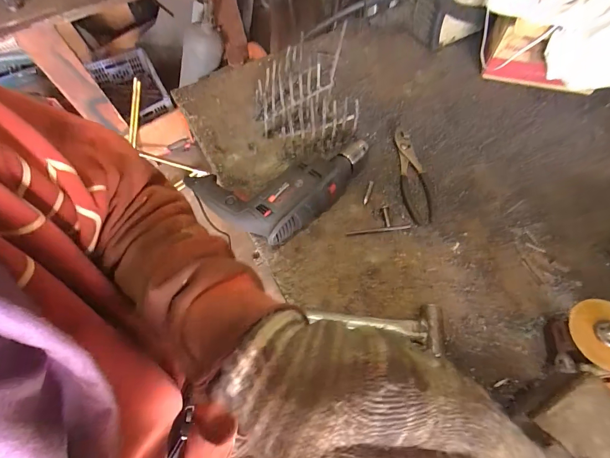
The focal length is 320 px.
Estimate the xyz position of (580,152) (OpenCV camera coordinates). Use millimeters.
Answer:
(495, -137, 576)

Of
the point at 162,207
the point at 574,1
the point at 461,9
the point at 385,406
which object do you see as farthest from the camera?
the point at 461,9

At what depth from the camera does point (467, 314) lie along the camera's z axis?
0.475 meters

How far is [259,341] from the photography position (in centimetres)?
18.6

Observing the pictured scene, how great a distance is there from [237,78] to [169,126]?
0.929 meters

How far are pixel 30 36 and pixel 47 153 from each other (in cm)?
115.7

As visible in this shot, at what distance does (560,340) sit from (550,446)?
0.816ft

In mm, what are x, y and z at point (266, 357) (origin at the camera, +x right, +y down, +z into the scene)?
(-22, 73, 182)

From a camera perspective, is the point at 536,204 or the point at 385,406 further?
the point at 536,204

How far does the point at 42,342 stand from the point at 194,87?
23.48 inches

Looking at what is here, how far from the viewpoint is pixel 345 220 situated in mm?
539

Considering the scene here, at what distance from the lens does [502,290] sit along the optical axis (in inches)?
19.23

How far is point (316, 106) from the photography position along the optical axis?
0.629 metres

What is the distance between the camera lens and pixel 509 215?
536 millimetres

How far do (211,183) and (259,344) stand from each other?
1.291 ft

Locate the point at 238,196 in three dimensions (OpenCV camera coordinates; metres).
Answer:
(-0.108, -0.053, 0.523)

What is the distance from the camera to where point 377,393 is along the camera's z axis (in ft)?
0.503

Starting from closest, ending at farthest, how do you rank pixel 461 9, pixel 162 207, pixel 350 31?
pixel 162 207 < pixel 461 9 < pixel 350 31

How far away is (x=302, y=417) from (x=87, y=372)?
4.65 inches

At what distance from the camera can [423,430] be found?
5.91 inches

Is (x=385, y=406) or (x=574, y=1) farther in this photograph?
(x=574, y=1)

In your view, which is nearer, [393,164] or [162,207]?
[162,207]

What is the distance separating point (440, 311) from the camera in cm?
44.4
